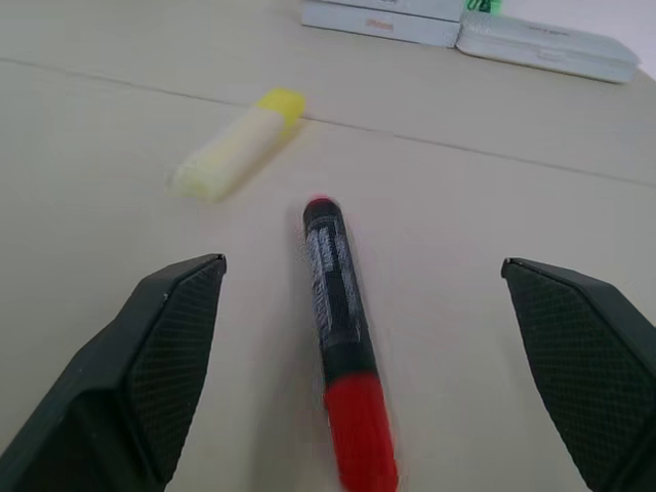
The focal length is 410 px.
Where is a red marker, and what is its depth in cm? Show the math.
Pixel: (341, 329)
Opposite edges: (320, 352), (371, 341)
Apparent size = sqrt((371 - 320)^2 + (352 - 341)^2) = 52 px
Physical size ≈ 1.8 cm
Depth = focal length * physical size / apparent size = 410 * 1.8 / 52 = 14.2 cm
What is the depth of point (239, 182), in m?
0.208
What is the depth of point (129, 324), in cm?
6.4
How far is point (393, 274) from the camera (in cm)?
17.5
